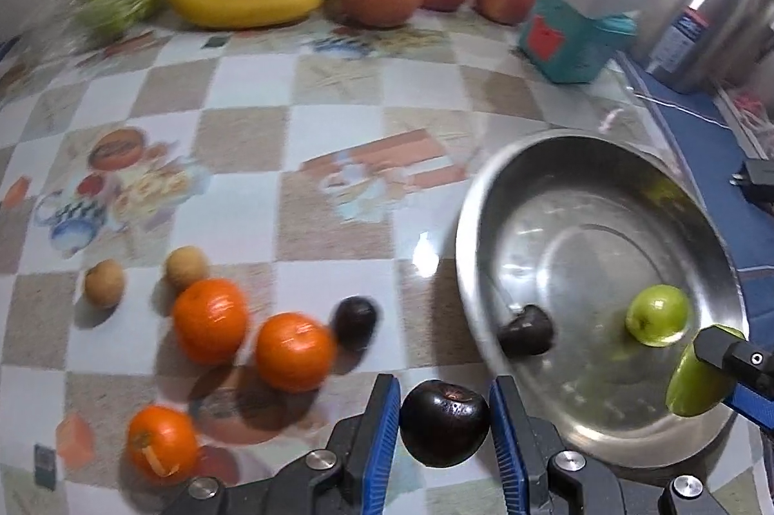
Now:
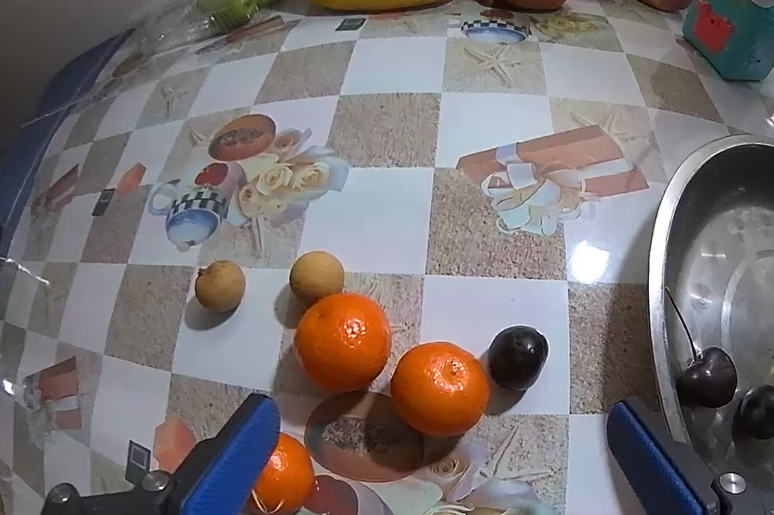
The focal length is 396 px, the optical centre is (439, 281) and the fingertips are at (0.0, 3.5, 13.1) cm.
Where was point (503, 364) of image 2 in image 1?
[343, 327]
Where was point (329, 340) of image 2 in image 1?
[199, 316]
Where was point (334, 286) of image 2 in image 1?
[201, 275]
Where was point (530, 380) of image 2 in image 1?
[368, 340]
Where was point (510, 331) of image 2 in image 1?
[347, 300]
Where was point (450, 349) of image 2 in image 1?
[298, 317]
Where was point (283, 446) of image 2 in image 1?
[169, 415]
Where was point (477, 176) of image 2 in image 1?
[318, 176]
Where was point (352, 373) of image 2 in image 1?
[221, 344]
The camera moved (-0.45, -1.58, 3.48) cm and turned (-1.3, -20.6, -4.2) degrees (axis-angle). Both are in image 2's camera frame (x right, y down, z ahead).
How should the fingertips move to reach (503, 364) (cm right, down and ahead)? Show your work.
In image 1: (343, 327)
Lens distortion: small
Corrected for the turn = (343, 327) rotated by (1.3, 20.6, 4.2) degrees = (485, 315)
Shift in y = 315 - 364 = -49 px
Pixels from centre = 315 - 281 = 34 px
Depth = (focal length * move down - pixels from centre * move ahead) / shift = (396 * (-1.58) - 34 * 3.48) / (-49) = (-625.68 - 118.32) / (-49) = -744 / (-49) = 15.2 cm
Right of the camera = (x - centre x) * depth / focal length = (503 - 439) * 15.2 / 396 = 2.5 cm
Down from the camera = (y - centre y) * depth / focal length = (364 - 281) * 15.2 / 396 = 3.2 cm
From the fingertips = (right, down, depth) - fingertips = (2.5, 3.2, 15.2) - (0.0, 3.5, 13.1) = (2.5, -0.3, 2.1) cm
Between the fingers? no
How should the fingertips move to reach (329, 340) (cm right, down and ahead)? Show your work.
In image 1: (199, 316)
Lens distortion: noticeable, but triangulation still works here
Corrected for the turn = (199, 316) rotated by (1.3, 20.6, 4.2) degrees = (364, 292)
Shift in y = 292 - 340 = -48 px
Pixels from centre = 292 - 281 = 11 px
Depth = (focal length * move down - pixels from centre * move ahead) / shift = (396 * (-1.58) - 11 * 3.48) / (-48) = (-625.68 - 38.28) / (-48) = -663.96 / (-48) = 13.8 cm
Right of the camera: about -4.0 cm
Down from the camera: about 2.1 cm
From the fingertips = (right, down, depth) - fingertips = (-4.0, 2.1, 13.8) - (0.0, 3.5, 13.1) = (-4.0, -1.4, 0.7) cm
Between the fingers? maybe
